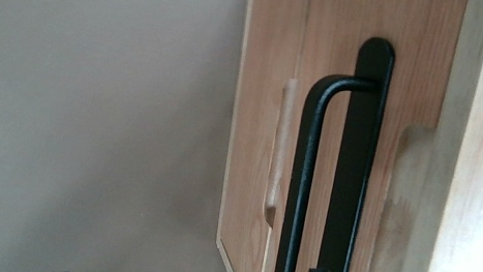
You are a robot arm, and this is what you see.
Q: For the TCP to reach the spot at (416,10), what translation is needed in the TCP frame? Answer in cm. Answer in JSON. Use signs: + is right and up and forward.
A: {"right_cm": 10.2, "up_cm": 10.2, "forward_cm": 3.2}
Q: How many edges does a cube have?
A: A cube has 12 edges.
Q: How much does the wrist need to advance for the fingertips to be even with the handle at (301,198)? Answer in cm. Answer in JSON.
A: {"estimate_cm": 5.2}
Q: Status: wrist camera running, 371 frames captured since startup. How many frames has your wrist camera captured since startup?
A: Your wrist camera has captured 371 frames since startup.
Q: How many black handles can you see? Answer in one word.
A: One
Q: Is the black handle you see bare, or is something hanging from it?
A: Bare
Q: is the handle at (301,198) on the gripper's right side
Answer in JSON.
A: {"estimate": true}
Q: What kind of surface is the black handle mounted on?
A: It is mounted on a light brown wooden surface with visible grain.
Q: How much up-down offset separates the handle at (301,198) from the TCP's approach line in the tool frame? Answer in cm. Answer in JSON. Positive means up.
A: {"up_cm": 0.8}
